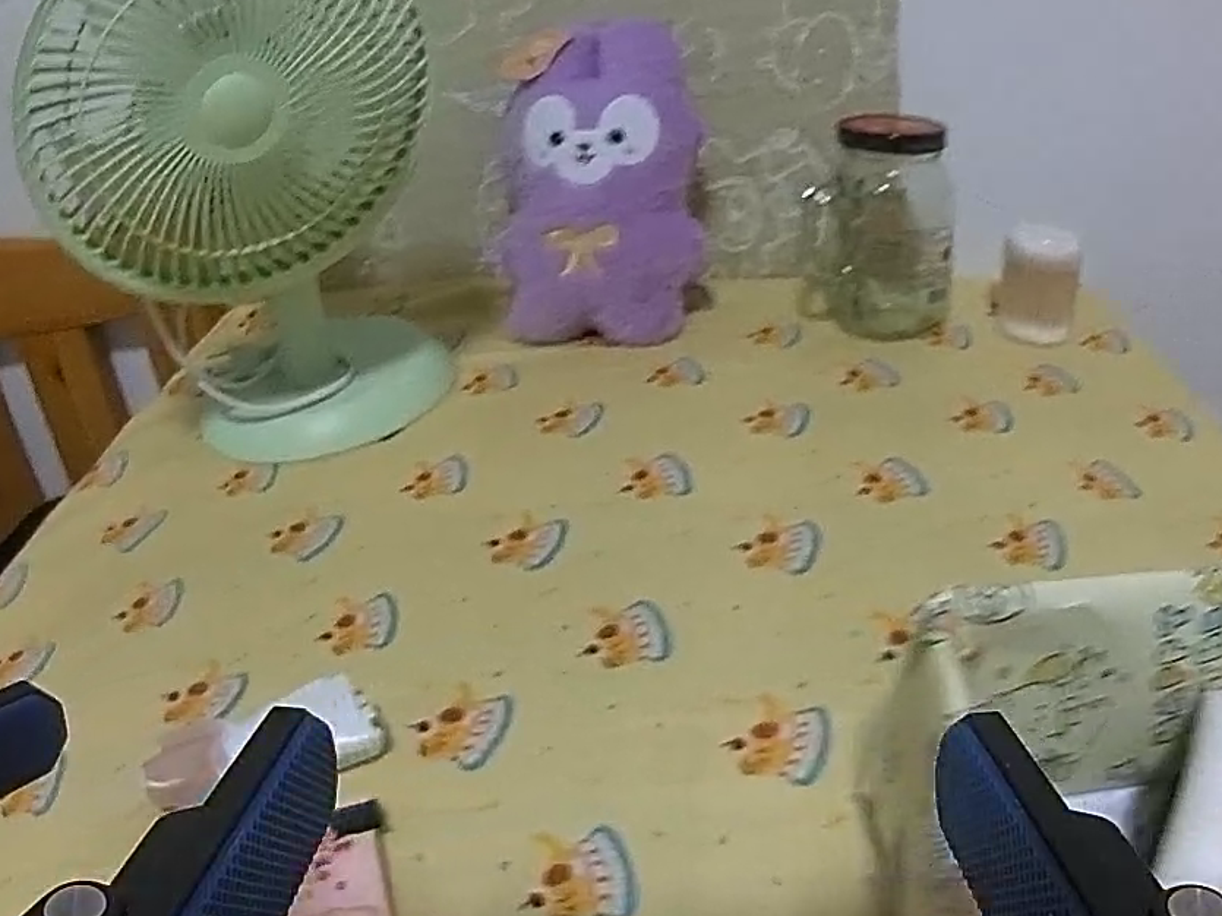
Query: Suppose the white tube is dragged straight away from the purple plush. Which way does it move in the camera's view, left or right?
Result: left
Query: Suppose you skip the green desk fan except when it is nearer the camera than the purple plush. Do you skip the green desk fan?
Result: no
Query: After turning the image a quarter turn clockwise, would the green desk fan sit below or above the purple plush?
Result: above
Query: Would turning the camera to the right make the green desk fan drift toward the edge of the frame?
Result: yes
